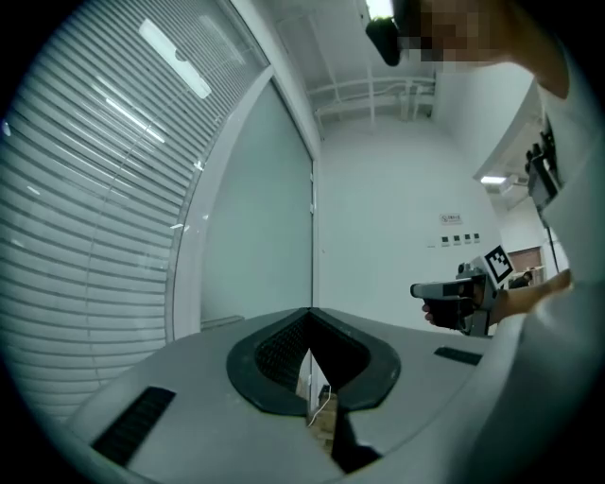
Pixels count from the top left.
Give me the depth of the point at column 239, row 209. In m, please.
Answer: Somewhere near 0.451 meters.
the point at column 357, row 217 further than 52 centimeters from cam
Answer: yes
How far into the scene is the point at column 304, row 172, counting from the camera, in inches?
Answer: The point at column 304, row 172 sits about 43.1 inches away.
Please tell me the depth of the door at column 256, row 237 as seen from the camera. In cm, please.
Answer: 53.1 centimeters from the camera.
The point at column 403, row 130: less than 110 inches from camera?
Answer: yes
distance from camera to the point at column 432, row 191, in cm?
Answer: The depth is 108.1 centimeters.
